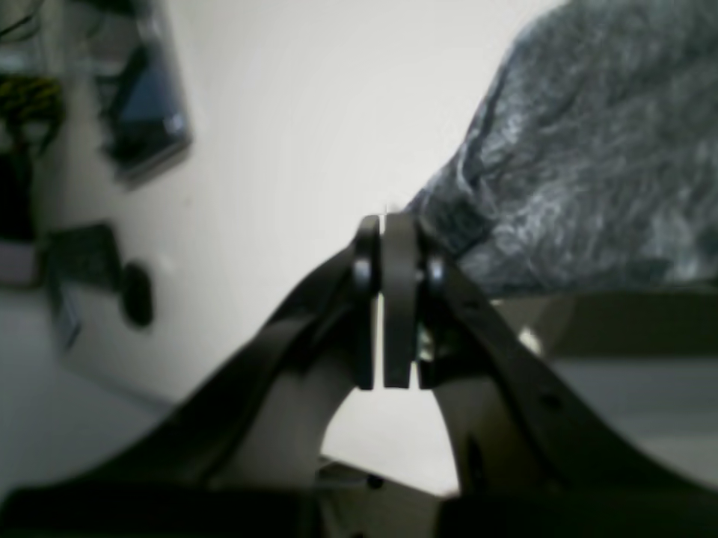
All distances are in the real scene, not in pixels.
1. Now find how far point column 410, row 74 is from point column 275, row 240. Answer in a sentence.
The direct distance between point column 275, row 240 and point column 410, row 74 works out to 19.5 cm.
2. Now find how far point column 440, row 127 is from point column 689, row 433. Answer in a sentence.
The direct distance between point column 689, row 433 and point column 440, row 127 works out to 18.1 cm.
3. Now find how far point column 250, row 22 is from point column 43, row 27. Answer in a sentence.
The direct distance between point column 43, row 27 and point column 250, row 22 works out to 71.6 cm.
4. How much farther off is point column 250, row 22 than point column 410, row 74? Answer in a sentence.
The extra depth of point column 250, row 22 over point column 410, row 74 is 11.5 cm.
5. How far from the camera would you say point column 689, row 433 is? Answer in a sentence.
The z-distance from the camera to point column 689, row 433 is 14.7 cm.
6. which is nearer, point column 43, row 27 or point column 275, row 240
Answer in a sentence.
For point column 43, row 27 versus point column 275, row 240, closer to the camera is point column 275, row 240.
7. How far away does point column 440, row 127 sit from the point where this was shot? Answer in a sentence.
The distance from the camera to point column 440, row 127 comes out to 21.8 cm.
